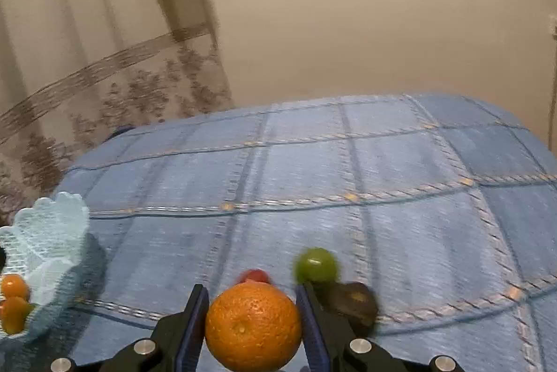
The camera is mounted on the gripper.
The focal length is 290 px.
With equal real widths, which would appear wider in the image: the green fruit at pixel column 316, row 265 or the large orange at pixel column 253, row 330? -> the large orange
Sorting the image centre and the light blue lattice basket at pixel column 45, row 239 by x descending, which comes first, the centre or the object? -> the centre
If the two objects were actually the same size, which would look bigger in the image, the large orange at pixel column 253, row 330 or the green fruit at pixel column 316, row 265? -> the large orange
